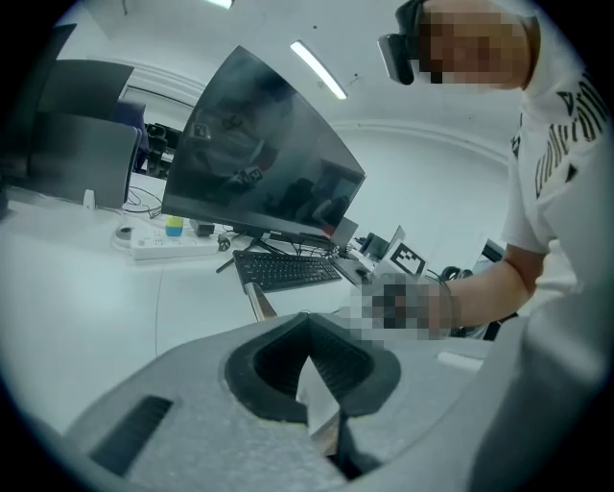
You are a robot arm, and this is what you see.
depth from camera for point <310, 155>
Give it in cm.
37.8 cm.
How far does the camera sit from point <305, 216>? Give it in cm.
50.9 cm.
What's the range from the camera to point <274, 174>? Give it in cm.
35.3 cm.
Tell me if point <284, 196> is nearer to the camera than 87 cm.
Yes.
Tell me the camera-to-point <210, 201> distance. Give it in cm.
29.0 cm.
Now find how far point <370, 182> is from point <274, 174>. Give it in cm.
268.9 cm.
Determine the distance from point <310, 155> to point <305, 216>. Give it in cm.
20.6 cm.
